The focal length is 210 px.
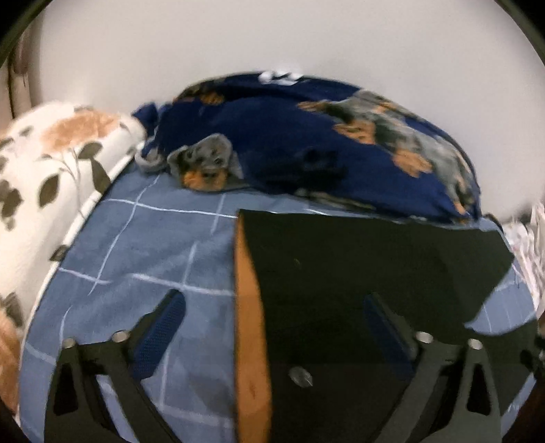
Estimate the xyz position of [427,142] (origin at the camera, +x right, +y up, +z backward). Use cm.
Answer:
(29.8, 15.7, -31.1)

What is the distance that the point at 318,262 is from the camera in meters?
0.22

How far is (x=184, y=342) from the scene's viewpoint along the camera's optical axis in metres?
0.16

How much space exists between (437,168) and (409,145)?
0.230 feet

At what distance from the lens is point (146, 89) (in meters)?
0.35

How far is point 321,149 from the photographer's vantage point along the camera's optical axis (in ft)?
0.90

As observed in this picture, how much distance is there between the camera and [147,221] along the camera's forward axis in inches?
9.58

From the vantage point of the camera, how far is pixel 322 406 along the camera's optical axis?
0.392 ft

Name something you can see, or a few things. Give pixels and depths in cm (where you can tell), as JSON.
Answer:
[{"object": "orange inner waistband", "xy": [249, 324], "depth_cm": 16.4}, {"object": "white floral pillow", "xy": [47, 169]}]

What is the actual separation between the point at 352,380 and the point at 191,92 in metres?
0.49

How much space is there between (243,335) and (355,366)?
0.338 feet

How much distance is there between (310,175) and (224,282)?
181 mm

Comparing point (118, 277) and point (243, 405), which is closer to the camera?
point (243, 405)

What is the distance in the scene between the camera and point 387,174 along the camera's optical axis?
284 mm

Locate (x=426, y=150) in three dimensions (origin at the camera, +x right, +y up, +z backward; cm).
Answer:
(27.9, 13.2, -29.7)

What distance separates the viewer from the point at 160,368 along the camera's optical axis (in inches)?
5.24

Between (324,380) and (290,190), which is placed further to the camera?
(290,190)

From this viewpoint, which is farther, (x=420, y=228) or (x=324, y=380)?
(x=420, y=228)
